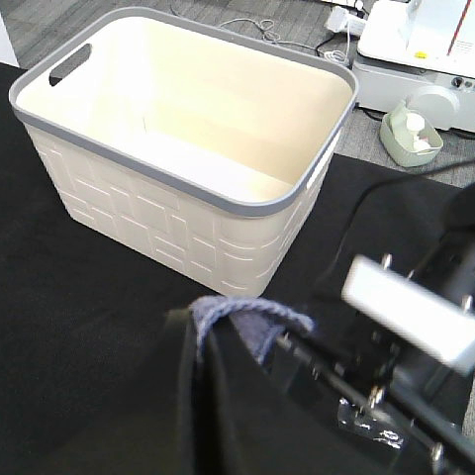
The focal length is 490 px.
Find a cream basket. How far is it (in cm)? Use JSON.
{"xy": [178, 197], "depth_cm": 51.3}
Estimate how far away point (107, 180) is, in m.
0.571
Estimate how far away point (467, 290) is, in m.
0.345
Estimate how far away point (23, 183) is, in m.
0.756
